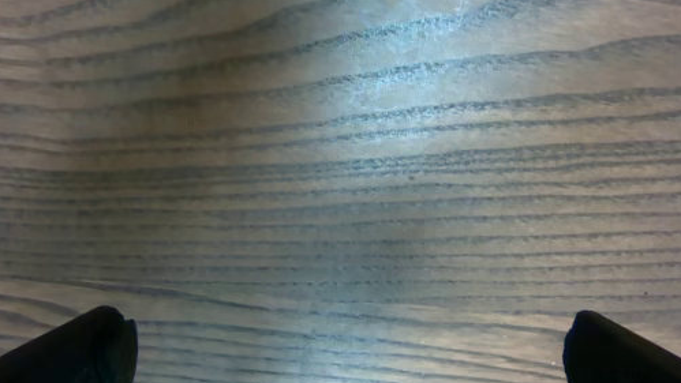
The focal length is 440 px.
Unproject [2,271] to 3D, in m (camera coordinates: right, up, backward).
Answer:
(-0.119, -0.028, -0.154)

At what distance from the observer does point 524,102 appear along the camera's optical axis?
15.6cm

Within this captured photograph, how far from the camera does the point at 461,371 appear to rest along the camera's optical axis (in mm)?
180

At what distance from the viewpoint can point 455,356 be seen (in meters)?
0.18

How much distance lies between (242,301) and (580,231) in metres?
0.13

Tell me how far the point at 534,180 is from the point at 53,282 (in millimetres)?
177

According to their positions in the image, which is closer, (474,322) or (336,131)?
(336,131)

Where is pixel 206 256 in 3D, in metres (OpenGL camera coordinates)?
(-0.048, -0.023, -0.159)

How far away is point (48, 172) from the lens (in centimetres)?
14.7

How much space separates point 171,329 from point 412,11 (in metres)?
0.14

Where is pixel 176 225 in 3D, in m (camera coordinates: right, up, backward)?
(-0.057, -0.012, -0.156)

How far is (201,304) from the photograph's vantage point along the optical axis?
0.16m

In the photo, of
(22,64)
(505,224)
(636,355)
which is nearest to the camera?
(636,355)

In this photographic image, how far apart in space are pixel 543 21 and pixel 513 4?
0.48 inches

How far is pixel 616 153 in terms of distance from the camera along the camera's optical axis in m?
0.16

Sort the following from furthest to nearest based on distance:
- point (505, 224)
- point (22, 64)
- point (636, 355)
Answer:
point (505, 224) > point (22, 64) > point (636, 355)

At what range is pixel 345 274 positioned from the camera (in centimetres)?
16.5

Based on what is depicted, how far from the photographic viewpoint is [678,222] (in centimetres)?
17.2

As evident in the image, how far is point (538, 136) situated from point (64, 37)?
0.534 ft

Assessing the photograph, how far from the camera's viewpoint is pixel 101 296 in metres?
0.16

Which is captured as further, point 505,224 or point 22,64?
point 505,224

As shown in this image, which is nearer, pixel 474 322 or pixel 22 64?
pixel 22 64

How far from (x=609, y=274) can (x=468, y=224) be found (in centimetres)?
6.3
